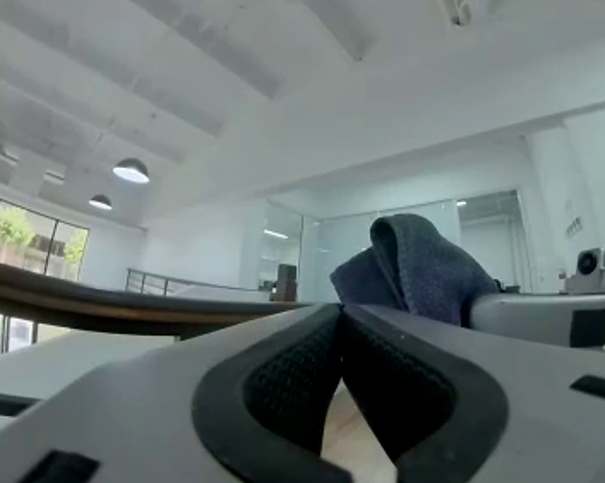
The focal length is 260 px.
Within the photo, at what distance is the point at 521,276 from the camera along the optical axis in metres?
3.542

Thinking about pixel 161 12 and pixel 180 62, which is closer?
pixel 161 12

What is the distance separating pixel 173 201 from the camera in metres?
5.662

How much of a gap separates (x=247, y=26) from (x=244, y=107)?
1.693 m

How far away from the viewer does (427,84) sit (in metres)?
2.372

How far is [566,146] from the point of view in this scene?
5.587ft

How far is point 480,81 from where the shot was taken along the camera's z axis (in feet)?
6.453

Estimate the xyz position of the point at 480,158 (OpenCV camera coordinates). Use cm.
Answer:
(311.2, -136.0, 369.5)

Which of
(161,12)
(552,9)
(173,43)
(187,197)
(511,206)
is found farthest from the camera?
(187,197)

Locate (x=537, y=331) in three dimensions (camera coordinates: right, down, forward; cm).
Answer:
(10.9, 5.0, 9.5)

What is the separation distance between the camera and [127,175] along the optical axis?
3.998 meters

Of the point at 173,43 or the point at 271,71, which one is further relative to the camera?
the point at 271,71

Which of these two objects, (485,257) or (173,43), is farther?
(485,257)

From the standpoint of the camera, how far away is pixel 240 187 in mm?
4282

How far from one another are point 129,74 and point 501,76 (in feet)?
17.518

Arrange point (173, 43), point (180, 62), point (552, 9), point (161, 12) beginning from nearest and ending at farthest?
point (552, 9)
point (161, 12)
point (173, 43)
point (180, 62)

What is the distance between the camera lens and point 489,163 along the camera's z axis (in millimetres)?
3614

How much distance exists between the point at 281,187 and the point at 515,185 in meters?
3.832

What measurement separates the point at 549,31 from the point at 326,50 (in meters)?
2.946

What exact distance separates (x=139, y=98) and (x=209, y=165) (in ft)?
6.004

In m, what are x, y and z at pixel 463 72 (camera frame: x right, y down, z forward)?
(1.762, -1.820, 2.099)

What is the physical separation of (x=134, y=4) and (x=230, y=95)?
2106 mm

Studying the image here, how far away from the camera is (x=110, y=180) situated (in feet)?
18.605
